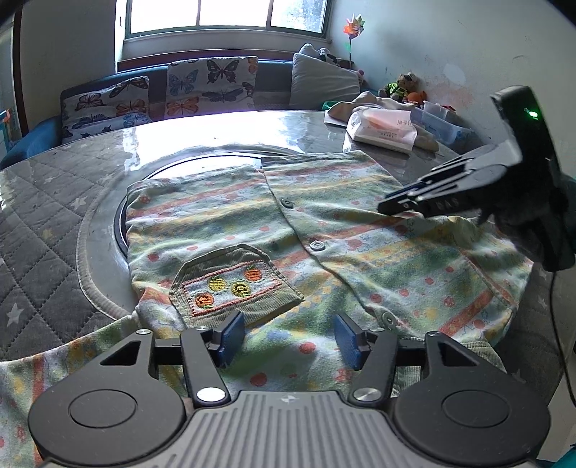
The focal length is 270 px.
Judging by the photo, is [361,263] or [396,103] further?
[396,103]

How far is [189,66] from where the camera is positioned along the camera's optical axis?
52.08 inches

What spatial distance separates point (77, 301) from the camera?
0.524ft

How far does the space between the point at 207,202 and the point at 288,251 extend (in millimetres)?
108

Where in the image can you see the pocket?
(234, 284)

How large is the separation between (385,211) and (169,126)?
43.1 cm

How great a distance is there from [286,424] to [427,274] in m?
0.214

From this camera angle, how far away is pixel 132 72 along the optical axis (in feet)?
4.005

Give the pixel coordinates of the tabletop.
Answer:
[47, 223]

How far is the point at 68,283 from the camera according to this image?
0.554 feet

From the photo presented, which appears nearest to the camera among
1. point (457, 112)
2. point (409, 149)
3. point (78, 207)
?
point (78, 207)

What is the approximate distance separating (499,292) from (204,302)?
0.924ft

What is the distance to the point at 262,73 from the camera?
1609mm

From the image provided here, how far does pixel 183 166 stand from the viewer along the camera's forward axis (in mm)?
325

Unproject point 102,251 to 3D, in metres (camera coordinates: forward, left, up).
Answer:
(0.202, 0.172, 0.001)

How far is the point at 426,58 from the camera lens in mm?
1409

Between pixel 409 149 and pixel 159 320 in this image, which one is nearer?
pixel 159 320

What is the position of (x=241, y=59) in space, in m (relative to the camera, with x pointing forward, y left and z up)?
(1.435, 0.324, 1.294)

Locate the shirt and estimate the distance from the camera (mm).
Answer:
[324, 230], 251 mm

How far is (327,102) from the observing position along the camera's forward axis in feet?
5.484
